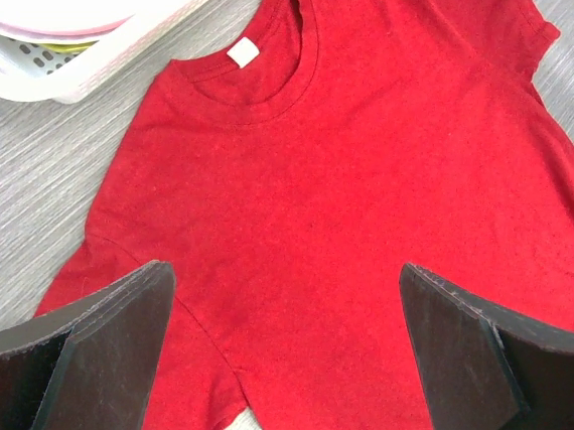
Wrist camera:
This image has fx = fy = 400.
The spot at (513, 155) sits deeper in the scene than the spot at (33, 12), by seven inches.
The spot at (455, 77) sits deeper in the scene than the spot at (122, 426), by fourteen inches.
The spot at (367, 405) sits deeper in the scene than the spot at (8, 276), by two inches.
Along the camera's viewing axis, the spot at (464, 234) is seventeen inches out.
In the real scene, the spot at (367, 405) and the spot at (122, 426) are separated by twelve inches, point to point.
